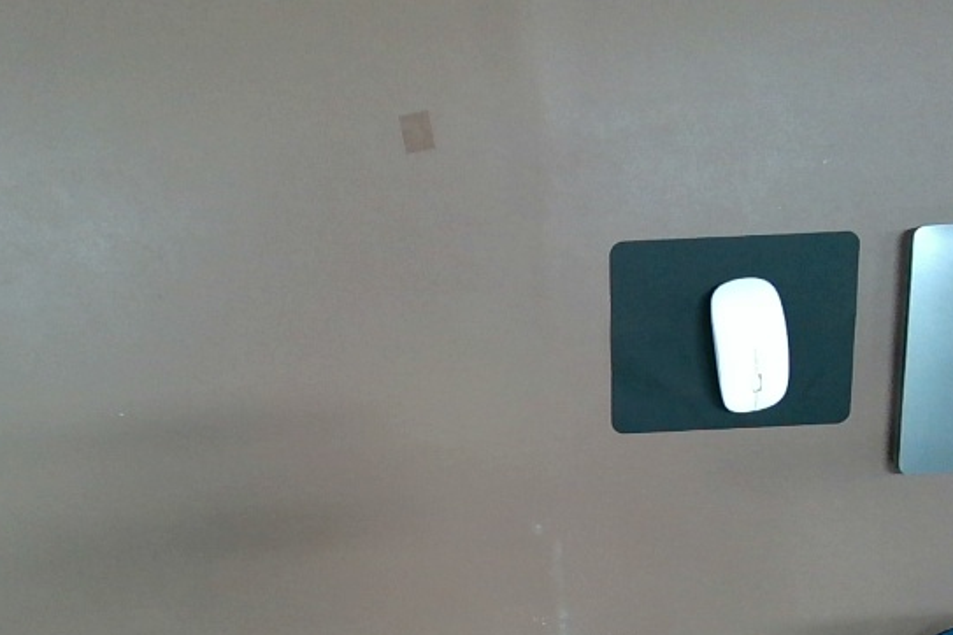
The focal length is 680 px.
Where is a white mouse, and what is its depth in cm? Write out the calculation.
Pixel: (746, 311)
Opposite edges: (743, 278), (759, 410)
Size in the image = √((759 − 743)² + (410 − 278)²) = 133 px
Real size ≈ 11.0 cm
Depth = focal length × real size ÷ size in the image = 680 × 11.0 ÷ 133 = 56.2 cm
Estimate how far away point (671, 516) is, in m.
0.605
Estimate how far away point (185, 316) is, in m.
0.572
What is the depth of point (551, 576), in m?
0.616
